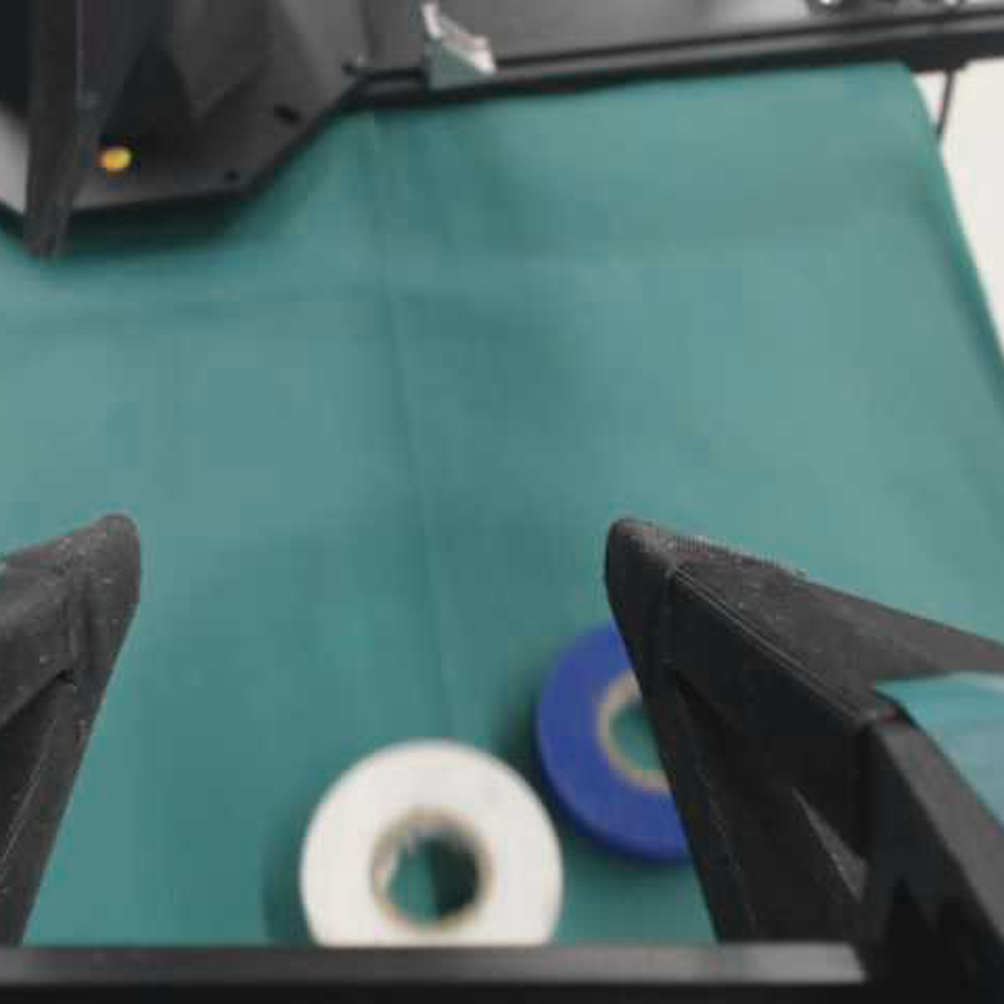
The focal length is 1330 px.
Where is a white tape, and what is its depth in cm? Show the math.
Position in the image: (423, 789)
Endpoints: (306, 842), (557, 842)
Size in the image = 557 - 306 = 251 px
Actual size: about 7.5 cm
Distance = focal length * actual size / size in the image = 1330 * 7.5 / 251 = 39.7 cm
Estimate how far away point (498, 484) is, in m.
0.48
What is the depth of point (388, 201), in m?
0.55
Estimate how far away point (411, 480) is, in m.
0.48
